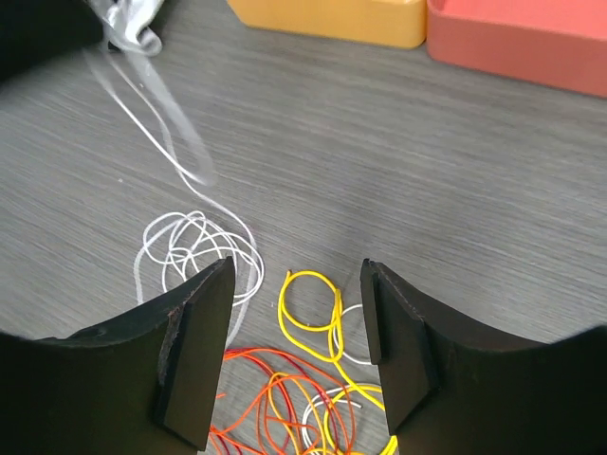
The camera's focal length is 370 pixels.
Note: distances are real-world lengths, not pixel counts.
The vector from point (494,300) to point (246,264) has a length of 19 centimetres.
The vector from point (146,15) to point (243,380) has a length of 35 centimetres.
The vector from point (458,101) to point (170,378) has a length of 29 centimetres.
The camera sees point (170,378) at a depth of 8 centimetres.
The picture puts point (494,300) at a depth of 26 centimetres.
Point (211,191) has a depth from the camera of 34 centimetres.
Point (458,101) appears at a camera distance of 29 centimetres.
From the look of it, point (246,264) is 32 centimetres from the camera.
